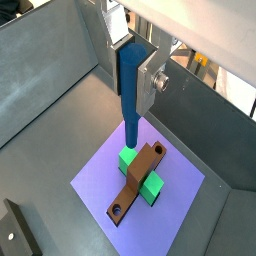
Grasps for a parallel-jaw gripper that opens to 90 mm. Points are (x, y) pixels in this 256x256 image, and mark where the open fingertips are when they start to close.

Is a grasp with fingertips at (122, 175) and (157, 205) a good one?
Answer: Yes

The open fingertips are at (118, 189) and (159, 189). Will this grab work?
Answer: No

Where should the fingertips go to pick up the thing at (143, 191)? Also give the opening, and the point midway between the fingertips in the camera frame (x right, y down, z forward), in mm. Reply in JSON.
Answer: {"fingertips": [[131, 158], [155, 205]], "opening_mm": 86, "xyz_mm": [36, 81, 320]}

